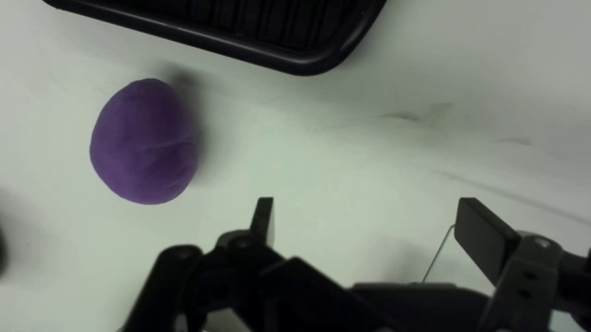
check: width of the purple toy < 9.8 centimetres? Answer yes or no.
yes
